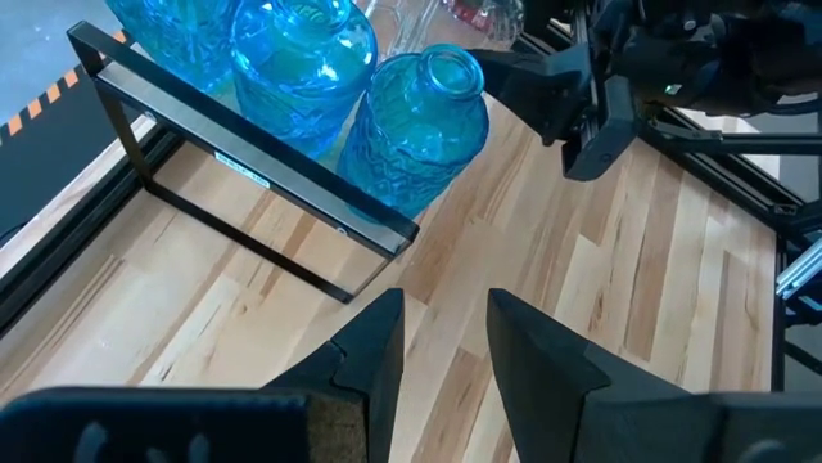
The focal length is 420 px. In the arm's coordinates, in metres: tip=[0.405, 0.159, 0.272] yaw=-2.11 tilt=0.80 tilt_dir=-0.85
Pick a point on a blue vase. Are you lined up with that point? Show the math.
Blue vase: pixel (418, 135)
Going straight down, the gripper lands at: (329, 379)
Gap right in the image ≈ 0.006 m
Gap up in the image ≈ 0.087 m
Image right, in the arm's axes = (cos(yaw), sin(yaw)) = (cos(-2.11), sin(-2.11)) = (-0.513, -0.858)
Image up, in the arm's axes = (-sin(yaw), cos(yaw)) = (0.858, -0.513)
Move = gap right * image right + gap up * image up = 0.006 * (-0.513, -0.858) + 0.087 * (0.858, -0.513) = (0.072, -0.050) m
Target = tip + move = (0.405, 0.159) + (0.072, -0.050) = (0.477, 0.109) m
Distance to move = sqrt(0.072^2 + (-0.050)^2) = 0.088 m
Lined up (within 0.02 m)? 0.088 >= 0.02, so no
